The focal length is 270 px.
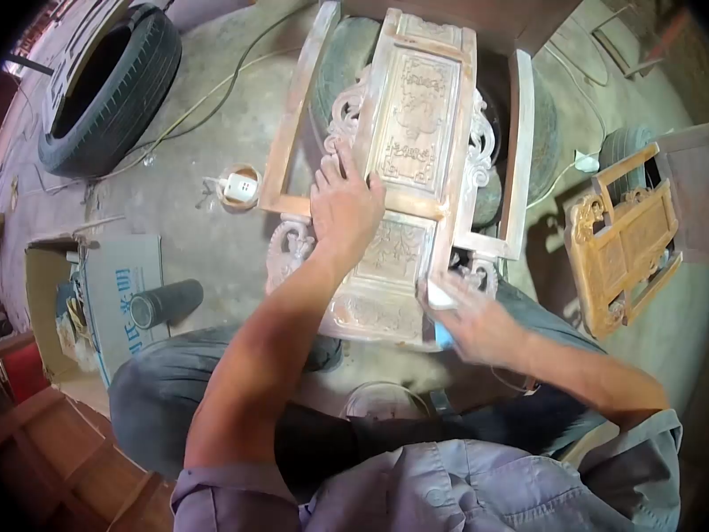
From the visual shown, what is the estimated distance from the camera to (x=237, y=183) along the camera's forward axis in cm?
52.2

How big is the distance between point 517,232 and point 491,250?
60 mm

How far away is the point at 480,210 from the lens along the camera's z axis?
0.419 metres

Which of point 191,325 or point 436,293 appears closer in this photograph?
point 436,293

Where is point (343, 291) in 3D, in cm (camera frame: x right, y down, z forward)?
(-1.6, 3.8, 39.9)

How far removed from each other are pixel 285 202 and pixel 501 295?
43.4cm

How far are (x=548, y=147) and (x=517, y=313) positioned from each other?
0.345 meters

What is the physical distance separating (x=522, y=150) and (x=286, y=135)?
0.388m

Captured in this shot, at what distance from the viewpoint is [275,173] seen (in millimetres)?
383

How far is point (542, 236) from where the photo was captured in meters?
0.617

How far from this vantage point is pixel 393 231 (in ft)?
1.294

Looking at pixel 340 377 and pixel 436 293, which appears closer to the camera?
pixel 436 293

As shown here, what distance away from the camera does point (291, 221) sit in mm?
390

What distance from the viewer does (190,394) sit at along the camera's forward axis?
223 millimetres

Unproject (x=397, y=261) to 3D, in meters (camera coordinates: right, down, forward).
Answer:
(0.063, -0.007, 0.396)

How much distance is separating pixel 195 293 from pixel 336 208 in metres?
0.407

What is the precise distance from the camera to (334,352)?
514 mm

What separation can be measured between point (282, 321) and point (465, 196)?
1.046ft

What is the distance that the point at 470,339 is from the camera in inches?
12.97

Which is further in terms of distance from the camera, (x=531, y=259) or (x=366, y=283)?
(x=531, y=259)

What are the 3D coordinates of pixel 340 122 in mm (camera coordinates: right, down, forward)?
(-23, -218, 374)
